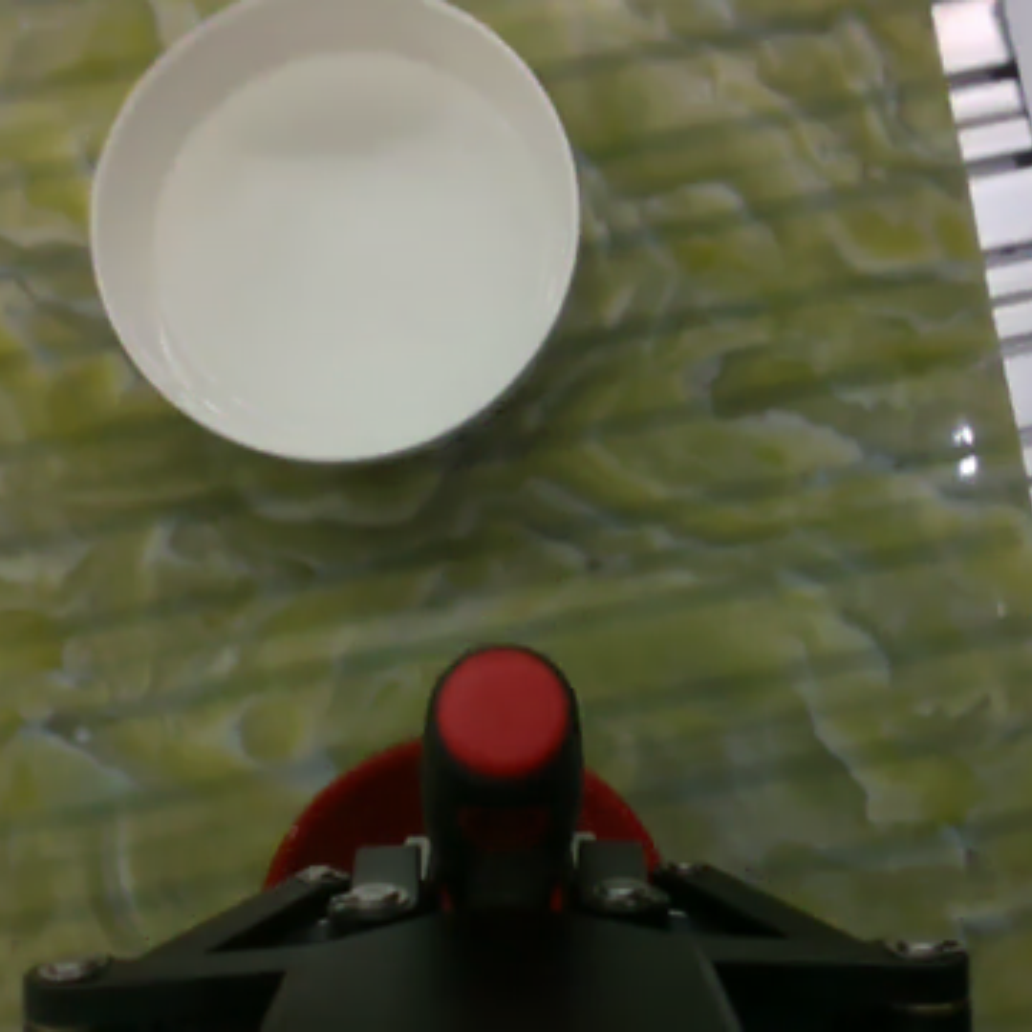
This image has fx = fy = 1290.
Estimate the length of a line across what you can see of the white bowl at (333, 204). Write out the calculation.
Actual span ≈ 18.2 cm
Opposite edges: (93, 230), (577, 230)
Apparent span = 577 - 93 = 484 px
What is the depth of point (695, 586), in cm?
55.5
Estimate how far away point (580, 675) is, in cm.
55.4
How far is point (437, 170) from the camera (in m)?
0.541
